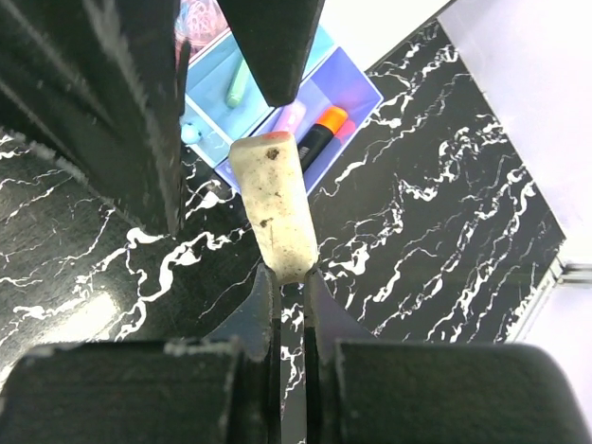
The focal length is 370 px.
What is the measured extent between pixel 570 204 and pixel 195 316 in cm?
60.4

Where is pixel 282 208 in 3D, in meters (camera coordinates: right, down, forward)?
(-0.004, -0.004, 0.120)

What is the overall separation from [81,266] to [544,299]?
67.7 centimetres

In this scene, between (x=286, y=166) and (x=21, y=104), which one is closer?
(x=21, y=104)

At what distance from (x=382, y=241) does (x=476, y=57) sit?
13.01 inches

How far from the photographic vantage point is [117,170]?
0.277ft

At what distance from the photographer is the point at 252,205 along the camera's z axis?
11.9 cm

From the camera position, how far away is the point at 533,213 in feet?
1.964

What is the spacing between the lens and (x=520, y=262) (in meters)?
0.572

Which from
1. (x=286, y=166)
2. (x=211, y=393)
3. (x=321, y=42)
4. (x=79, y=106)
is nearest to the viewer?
(x=211, y=393)

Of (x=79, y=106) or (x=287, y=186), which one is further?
(x=287, y=186)

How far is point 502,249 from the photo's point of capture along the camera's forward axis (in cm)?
55.7

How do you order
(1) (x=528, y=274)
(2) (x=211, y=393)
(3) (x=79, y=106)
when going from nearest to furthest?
(2) (x=211, y=393) → (3) (x=79, y=106) → (1) (x=528, y=274)

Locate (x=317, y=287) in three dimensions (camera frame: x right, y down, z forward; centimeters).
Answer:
(0.7, 2.1, 11.7)

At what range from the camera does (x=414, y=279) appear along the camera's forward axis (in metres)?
0.477

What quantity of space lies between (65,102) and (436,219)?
1.624 ft

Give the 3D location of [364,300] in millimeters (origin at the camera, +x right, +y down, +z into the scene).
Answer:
(81, 94, 442)

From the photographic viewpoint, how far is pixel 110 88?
64 millimetres

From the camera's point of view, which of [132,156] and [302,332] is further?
[302,332]

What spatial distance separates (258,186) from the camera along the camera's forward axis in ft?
0.378

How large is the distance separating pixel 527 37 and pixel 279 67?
0.505 m

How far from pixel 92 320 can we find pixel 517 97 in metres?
0.618

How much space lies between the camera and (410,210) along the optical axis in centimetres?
48.8
